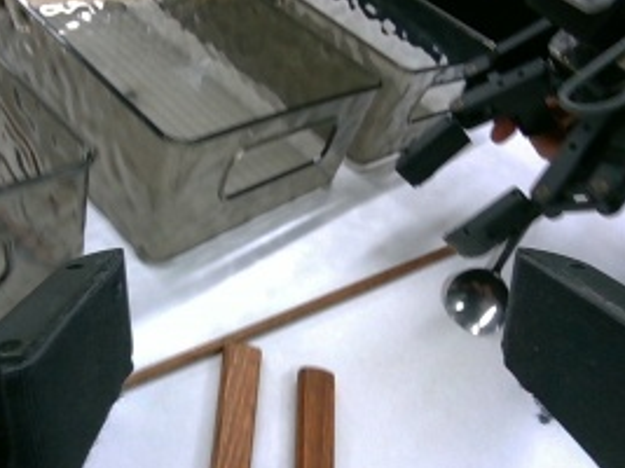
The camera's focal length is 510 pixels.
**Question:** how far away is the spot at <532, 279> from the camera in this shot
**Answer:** ~3.6 inches

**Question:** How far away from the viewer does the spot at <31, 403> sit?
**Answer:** ~2.4 inches

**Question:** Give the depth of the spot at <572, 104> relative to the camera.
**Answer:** ~9.1 inches

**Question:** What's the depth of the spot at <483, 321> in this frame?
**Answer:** ~11.7 inches

